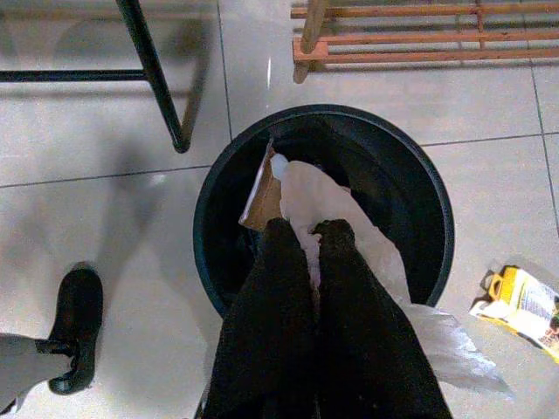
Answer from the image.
Find the round black plastic bin. Give the pixel, then the depth in centimeters. Write null for anything that's not in the picture.
[217, 201], 36.4 cm

